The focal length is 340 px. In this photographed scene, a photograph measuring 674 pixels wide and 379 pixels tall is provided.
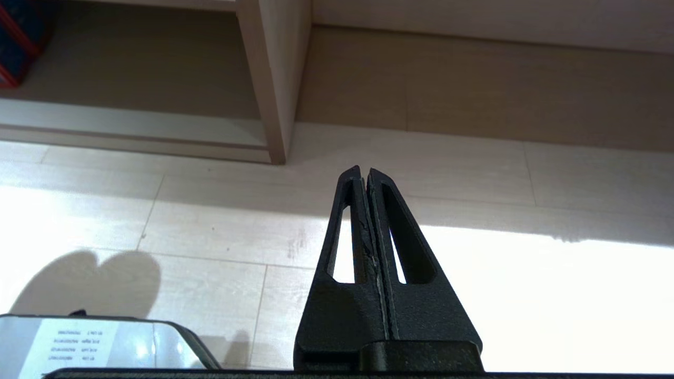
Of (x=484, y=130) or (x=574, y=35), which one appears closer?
(x=484, y=130)

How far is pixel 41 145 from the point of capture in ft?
2.768

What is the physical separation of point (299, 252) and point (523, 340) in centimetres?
49.0

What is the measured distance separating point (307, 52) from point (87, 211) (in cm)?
71.0

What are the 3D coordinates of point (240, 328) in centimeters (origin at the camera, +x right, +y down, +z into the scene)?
(-19.6, 27.5, 67.4)

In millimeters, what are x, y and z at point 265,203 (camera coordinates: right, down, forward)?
(-173, 33, 798)

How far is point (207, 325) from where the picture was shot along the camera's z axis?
67.3 cm

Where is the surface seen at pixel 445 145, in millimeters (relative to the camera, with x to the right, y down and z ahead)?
(278, -117, 889)

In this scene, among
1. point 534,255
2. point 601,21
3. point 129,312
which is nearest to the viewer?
point 129,312

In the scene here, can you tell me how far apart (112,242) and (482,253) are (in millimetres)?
820

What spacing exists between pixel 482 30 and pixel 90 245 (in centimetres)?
121.4

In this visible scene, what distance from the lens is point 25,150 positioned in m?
0.837

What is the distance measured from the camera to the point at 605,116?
3.116ft

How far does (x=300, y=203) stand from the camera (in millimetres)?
801

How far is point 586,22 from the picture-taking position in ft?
3.287

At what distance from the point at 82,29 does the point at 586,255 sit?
141.2 centimetres

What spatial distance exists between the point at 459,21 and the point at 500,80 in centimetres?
22.3

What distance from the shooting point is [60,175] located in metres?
0.809

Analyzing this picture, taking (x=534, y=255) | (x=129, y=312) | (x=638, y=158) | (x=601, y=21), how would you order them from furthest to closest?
(x=601, y=21), (x=638, y=158), (x=534, y=255), (x=129, y=312)

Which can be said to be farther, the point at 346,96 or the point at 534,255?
the point at 346,96

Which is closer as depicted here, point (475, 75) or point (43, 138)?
point (43, 138)

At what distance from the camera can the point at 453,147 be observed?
2.907 ft

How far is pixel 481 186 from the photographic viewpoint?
83.6 cm
